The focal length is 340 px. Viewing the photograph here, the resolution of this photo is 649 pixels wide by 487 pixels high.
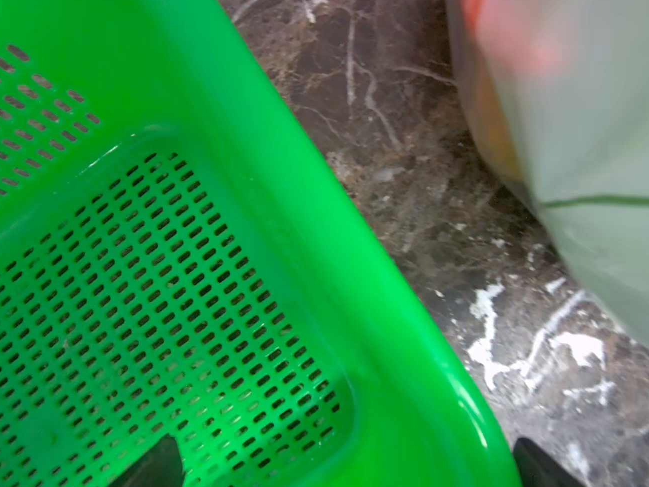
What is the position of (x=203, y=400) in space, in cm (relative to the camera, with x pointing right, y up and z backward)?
(-6.2, -7.7, -17.4)

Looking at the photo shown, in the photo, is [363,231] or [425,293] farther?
[425,293]

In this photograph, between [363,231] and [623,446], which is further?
[623,446]

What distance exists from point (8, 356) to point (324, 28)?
0.772 ft

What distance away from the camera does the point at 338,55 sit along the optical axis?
0.187 metres

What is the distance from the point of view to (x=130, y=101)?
17.1 centimetres

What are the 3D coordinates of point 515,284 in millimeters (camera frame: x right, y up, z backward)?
(100, -20, -169)

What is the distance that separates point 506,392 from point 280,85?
19.3cm

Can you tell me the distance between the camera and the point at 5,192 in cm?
17.6

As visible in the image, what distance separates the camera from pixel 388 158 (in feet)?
0.590

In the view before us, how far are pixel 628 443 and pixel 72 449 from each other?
0.941 feet

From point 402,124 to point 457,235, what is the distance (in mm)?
62

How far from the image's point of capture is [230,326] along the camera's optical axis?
0.575 ft

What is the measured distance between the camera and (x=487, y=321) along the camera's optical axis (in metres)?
0.168

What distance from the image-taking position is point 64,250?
0.187 m

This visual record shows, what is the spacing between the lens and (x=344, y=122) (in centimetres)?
18.4
